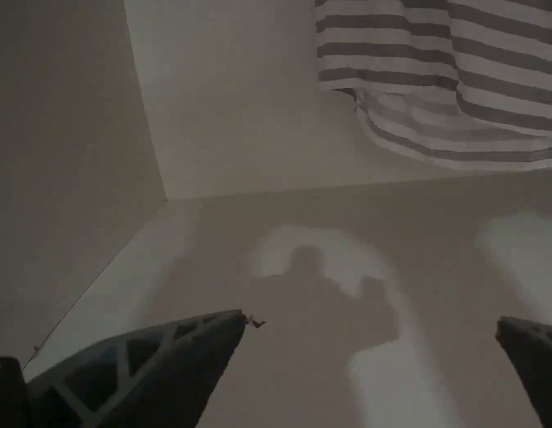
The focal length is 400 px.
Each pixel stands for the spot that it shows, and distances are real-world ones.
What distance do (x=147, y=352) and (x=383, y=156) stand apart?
0.633 meters

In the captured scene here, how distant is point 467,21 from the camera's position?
1.100 ft

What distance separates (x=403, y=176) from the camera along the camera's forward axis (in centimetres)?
68.5

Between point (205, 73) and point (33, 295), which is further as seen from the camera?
point (205, 73)

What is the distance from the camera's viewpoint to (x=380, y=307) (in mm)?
383

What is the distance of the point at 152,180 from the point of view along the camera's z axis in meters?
0.701

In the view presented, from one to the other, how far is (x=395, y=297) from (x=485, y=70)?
0.244m

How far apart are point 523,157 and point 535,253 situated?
0.426ft

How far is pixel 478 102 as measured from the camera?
353 millimetres

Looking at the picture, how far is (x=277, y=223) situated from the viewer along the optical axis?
60.5cm

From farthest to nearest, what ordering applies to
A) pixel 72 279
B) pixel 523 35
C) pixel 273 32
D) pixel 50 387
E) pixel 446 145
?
pixel 273 32 → pixel 72 279 → pixel 446 145 → pixel 523 35 → pixel 50 387

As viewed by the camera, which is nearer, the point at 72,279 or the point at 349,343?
the point at 349,343

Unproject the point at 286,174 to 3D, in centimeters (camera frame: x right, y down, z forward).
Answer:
(1.5, -6.9, 70.7)

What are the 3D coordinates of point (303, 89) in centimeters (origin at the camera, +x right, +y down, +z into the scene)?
(4.0, -20.1, 64.2)

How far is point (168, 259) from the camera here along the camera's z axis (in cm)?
54.7

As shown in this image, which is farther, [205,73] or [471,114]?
[205,73]

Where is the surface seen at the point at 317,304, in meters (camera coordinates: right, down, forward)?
(0.040, 0.093, 0.406)

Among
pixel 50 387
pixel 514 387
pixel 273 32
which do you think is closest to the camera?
pixel 50 387

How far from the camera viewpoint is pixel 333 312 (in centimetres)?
39.2

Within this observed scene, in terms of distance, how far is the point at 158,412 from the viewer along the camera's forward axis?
0.263 ft

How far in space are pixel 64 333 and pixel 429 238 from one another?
16.89 inches

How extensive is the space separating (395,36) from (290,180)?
365 millimetres

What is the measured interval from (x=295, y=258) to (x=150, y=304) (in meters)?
0.171
